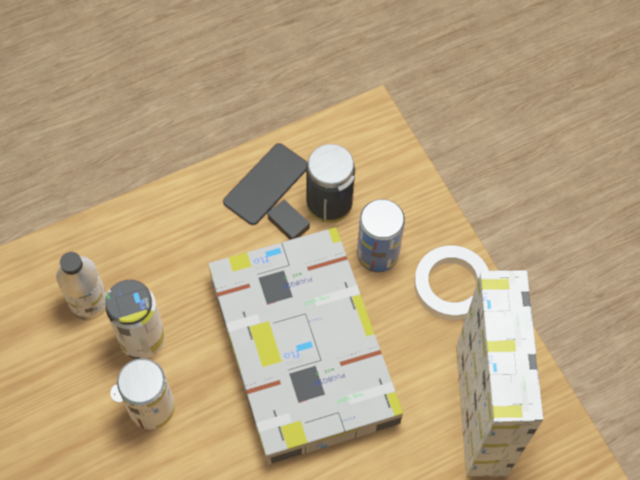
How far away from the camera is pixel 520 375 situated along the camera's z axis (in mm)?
1368

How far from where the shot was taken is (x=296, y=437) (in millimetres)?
1556

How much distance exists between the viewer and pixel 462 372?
1606 mm

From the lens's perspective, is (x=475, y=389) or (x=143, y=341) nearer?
(x=475, y=389)

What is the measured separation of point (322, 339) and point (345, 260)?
0.424 ft

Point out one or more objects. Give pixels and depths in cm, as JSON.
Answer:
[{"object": "block", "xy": [288, 220], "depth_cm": 173.6}]

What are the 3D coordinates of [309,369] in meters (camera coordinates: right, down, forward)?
(-0.015, 0.183, 1.599)

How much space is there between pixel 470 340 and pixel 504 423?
192mm

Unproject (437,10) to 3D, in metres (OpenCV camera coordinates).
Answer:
(0.295, -0.576, 2.840)

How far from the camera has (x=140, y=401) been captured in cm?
150.5

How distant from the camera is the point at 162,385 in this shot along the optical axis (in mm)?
1516

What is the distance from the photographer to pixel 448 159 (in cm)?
265.3

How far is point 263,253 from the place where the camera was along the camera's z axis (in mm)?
1676

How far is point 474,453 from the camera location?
1.504 m

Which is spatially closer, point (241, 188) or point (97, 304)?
point (97, 304)

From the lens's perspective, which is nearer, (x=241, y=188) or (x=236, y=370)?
(x=236, y=370)

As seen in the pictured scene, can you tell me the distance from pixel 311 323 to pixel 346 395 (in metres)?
0.119

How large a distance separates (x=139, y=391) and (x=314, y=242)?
1.156 feet
